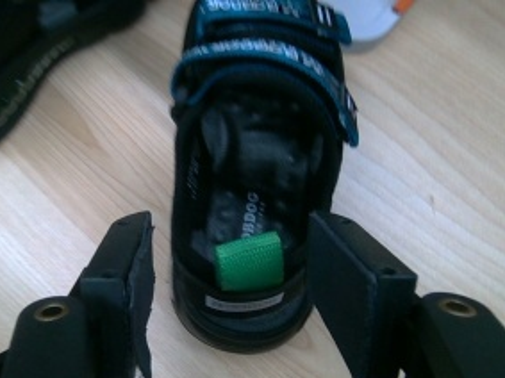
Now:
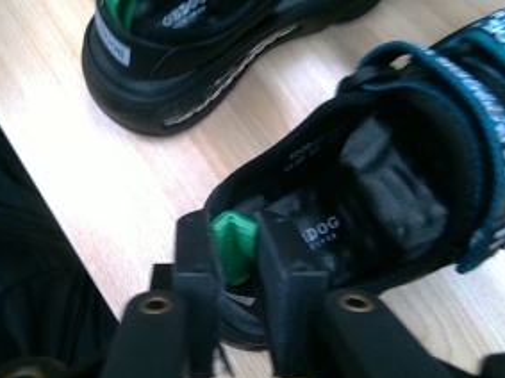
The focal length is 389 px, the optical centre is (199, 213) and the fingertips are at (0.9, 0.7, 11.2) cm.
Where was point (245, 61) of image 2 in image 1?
[34, 75]
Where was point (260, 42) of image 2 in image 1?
[43, 57]
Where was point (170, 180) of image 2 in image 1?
out of view
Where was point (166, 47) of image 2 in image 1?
out of view
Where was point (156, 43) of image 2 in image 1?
out of view
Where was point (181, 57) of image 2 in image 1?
out of view
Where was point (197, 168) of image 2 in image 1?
[11, 178]
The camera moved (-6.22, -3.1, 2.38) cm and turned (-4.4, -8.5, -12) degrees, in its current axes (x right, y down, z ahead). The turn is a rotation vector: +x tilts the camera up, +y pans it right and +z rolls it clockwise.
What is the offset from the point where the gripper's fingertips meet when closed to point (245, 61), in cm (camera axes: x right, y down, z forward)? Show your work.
In image 1: (34, 75)
Lens distortion: small
Without the rotation = (34, 75) rotated by (4.4, 8.5, 12) degrees = (128, 22)
Disparity in x = 128 − 245 = -117 px
Pixels from centre = 128 − 199 = -71 px
Depth = (focal length × move right − pixels from centre × move ahead) / disparity = (389 × (-6.22) − (-71) × 2.38) / (-117) = (-2419.58 − (-168.98)) / (-117) = -2250.6 / (-117) = 19.2 cm
Right of the camera = (x − centre x) × depth / focal length = (245 − 199) × 19.2 / 389 = 2.3 cm
Down from the camera = (y − centre y) × depth / focal length = (61 − 213) × 19.2 / 389 = -7.5 cm
Offset = (right, down, depth) − fingertips = (2.3, -7.5, 19.2) − (0.9, 0.7, 11.2) = (1.4, -8.2, 8.0) cm
Between the fingers? no
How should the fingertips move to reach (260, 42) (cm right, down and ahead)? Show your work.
In image 1: (43, 57)
Lens distortion: small
Without the rotation = (43, 57) rotated by (4.4, 8.5, 12) degrees = (140, 5)
Disparity in x = 140 − 260 = -120 px
Pixels from centre = 140 − 199 = -59 px
Depth = (focal length × move right − pixels from centre × move ahead) / disparity = (389 × (-6.22) − (-59) × 2.38) / (-120) = (-2419.58 − (-140.42)) / (-120) = -2279.16 / (-120) = 19.0 cm
Right of the camera = (x − centre x) × depth / focal length = (260 − 199) × 19.0 / 389 = 3.0 cm
Down from the camera = (y − centre y) × depth / focal length = (42 − 213) × 19.0 / 389 = -8.4 cm
Offset = (right, down, depth) − fingertips = (3.0, -8.4, 19.0) − (0.9, 0.7, 11.2) = (2.1, -9.1, 7.8) cm
Between the fingers? no
